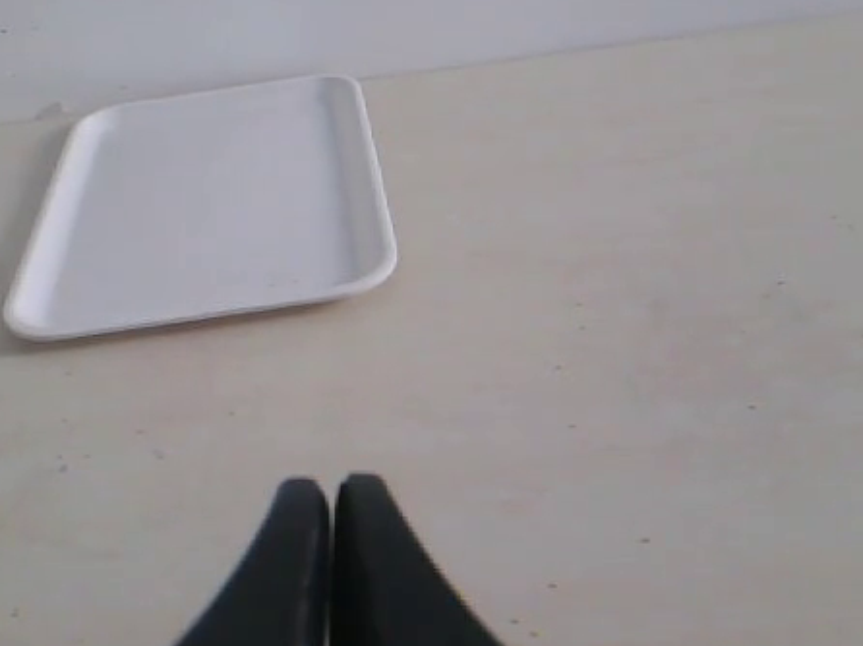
Input: If the white plastic tray near column 231, row 200 were slid sideways to the farther side edge of the photo, which edge would it reach, right or left?
Output: right
Input: Does the white plastic tray near column 231, row 200 come before or after the image centre in a left-to-right scan?
Output: before
